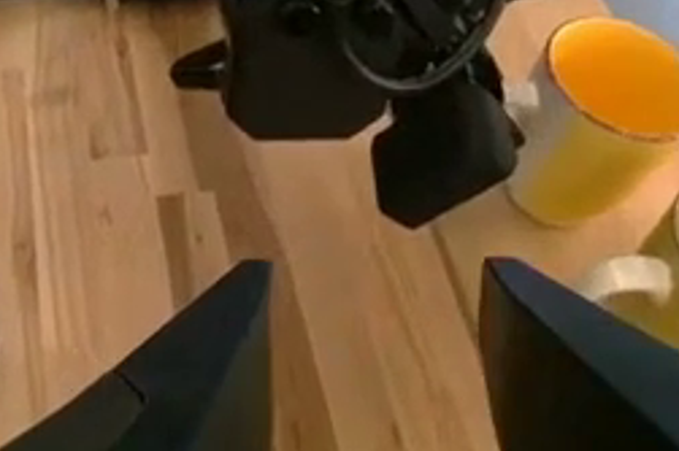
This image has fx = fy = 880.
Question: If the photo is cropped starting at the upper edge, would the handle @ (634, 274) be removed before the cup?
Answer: No

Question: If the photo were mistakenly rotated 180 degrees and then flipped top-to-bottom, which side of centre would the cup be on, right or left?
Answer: Left

